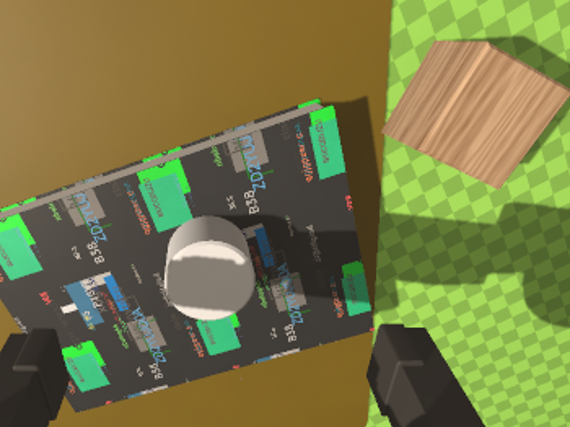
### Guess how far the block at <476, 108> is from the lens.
Approx. 0.186 m

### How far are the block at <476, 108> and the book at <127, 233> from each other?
Approx. 0.149 m

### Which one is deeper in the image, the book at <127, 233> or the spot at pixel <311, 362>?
The spot at pixel <311, 362>

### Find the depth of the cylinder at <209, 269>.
Approx. 0.174 m

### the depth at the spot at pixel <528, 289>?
Approx. 0.278 m

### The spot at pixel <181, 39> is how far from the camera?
Approx. 0.194 m

